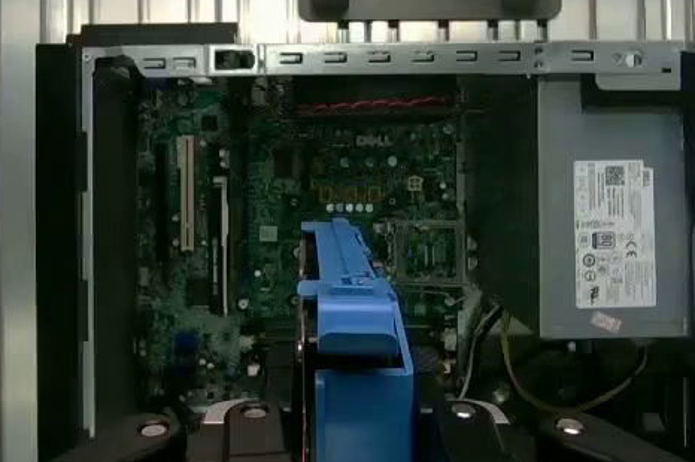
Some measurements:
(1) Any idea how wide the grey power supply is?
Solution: About 13.9 cm
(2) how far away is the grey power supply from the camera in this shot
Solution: About 31.1 cm
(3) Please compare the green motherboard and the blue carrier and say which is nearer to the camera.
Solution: The blue carrier
